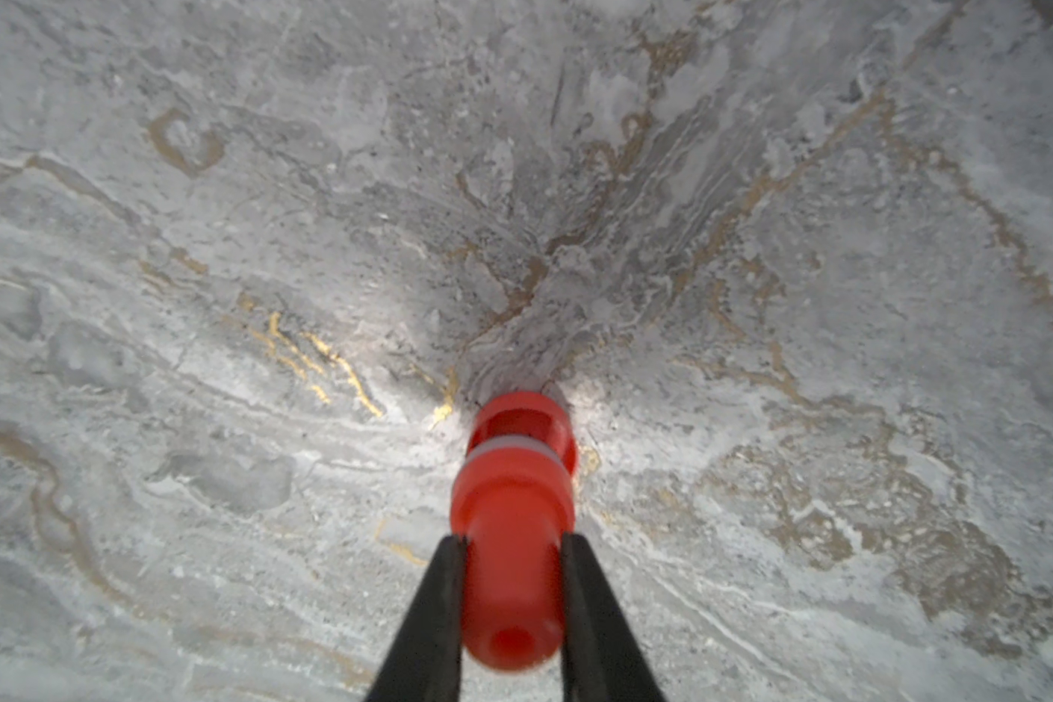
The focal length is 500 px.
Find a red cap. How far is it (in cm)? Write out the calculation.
Pixel: (512, 499)
Endpoints: (507, 670), (516, 393)
Size in the image = sqrt((516 - 507)^2 + (670 - 393)^2) = 277 px
Physical size ≈ 5.1 cm
Depth = focal length * physical size / size in the image = 500 * 5.1 / 277 = 9.2 cm
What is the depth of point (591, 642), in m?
0.068
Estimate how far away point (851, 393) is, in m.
0.124
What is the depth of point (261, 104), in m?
0.102
